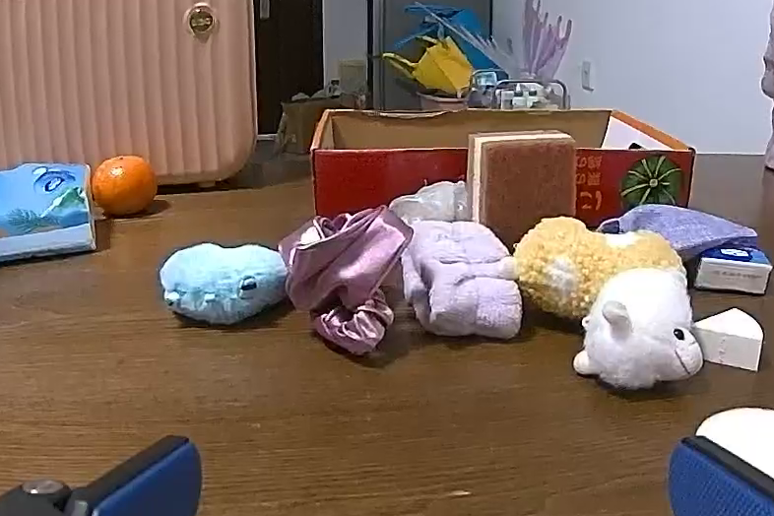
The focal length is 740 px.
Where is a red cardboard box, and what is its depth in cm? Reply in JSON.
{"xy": [649, 180], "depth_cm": 61.9}
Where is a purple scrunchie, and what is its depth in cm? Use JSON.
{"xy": [344, 274], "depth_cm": 39.4}
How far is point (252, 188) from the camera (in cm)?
75.7
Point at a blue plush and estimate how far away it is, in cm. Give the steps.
Position in the image: (223, 284)
Edges: (222, 246), (222, 326)
Apparent size = 326 - 246 = 80 px
Physical size ≈ 5.0 cm
Distance from the camera = focal length * physical size / apparent size = 740 * 5.0 / 80 = 46.2 cm
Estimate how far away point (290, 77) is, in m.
4.93
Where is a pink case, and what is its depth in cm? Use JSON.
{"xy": [112, 82], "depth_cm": 68.1}
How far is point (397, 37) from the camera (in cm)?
321.0
